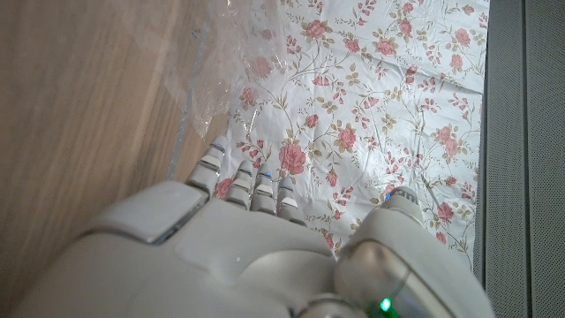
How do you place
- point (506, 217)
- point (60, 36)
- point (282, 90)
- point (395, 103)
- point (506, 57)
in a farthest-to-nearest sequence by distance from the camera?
point (506, 57)
point (506, 217)
point (395, 103)
point (282, 90)
point (60, 36)

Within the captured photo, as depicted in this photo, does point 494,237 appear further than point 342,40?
Yes

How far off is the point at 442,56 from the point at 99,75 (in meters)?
0.93

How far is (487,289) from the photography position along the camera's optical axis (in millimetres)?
1154

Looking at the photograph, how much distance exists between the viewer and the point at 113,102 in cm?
13.9

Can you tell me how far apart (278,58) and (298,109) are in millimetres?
159

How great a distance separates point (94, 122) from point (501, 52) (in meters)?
2.09

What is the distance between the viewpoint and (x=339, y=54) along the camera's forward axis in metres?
0.63

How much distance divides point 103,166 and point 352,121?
601 millimetres

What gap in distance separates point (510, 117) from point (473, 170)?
920 mm

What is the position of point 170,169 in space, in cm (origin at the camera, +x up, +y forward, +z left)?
(-0.4, 24.8, 14.6)

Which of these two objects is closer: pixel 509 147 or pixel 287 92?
pixel 287 92

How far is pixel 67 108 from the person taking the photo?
0.11 meters

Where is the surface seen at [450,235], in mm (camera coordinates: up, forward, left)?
(-214, 652, -547)

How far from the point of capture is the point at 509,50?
1279mm

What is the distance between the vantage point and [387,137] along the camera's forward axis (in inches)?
24.84

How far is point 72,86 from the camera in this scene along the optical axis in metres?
0.11

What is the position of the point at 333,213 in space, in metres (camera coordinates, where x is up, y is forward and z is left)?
(-0.130, 0.578, -0.139)

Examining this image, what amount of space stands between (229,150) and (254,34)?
0.34 m

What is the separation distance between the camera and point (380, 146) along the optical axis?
2.037 ft

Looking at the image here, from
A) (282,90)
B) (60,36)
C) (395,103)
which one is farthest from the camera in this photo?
(395,103)

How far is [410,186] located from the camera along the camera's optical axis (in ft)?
2.08

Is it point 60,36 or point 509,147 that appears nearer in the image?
point 60,36
